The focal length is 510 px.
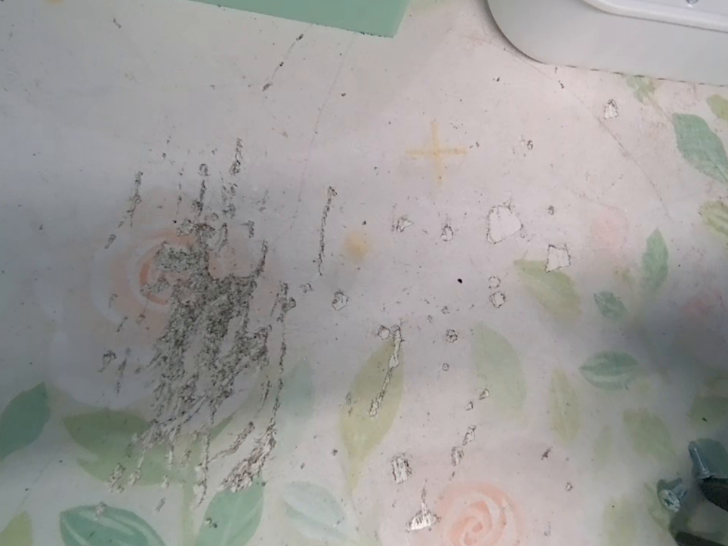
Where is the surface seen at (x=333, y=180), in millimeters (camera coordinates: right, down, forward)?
(-14, -41, 250)

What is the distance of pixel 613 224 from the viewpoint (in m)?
0.275

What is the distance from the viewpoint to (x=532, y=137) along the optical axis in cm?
27.3

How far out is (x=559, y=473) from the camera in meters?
0.248

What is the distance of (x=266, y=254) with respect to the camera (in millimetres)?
239

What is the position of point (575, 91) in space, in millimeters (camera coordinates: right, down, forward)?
(122, -97, 282)

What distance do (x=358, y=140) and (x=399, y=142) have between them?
0.068 ft

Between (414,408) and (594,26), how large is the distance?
0.193m

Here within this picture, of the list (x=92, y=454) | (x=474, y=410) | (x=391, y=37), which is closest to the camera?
(x=92, y=454)

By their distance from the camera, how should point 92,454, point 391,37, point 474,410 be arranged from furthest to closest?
1. point 391,37
2. point 474,410
3. point 92,454

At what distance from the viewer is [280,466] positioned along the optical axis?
8.94 inches

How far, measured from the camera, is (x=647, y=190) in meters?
0.282

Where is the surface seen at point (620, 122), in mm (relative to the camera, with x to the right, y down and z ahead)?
(151, -82, 285)

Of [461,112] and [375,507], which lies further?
[461,112]

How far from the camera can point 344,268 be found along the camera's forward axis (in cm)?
24.4

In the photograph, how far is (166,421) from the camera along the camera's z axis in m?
0.222

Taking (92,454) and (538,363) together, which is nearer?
(92,454)

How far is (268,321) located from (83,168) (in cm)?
9.8

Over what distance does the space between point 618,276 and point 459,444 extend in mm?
125

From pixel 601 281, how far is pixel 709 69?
133 millimetres

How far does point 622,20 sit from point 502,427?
19.0 centimetres

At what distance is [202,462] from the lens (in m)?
0.222

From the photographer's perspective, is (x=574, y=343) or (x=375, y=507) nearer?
(x=375, y=507)
